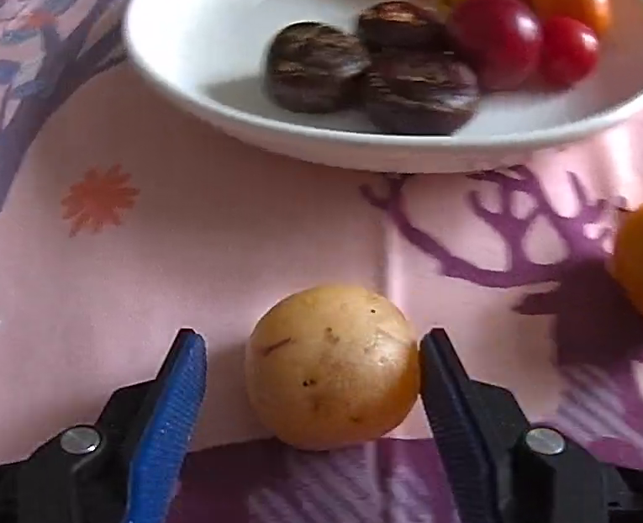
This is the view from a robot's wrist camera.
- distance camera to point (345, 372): 100 mm
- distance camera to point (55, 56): 252 mm
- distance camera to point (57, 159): 199 mm
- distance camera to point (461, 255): 161 mm
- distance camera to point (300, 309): 106 mm
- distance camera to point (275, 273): 161 mm
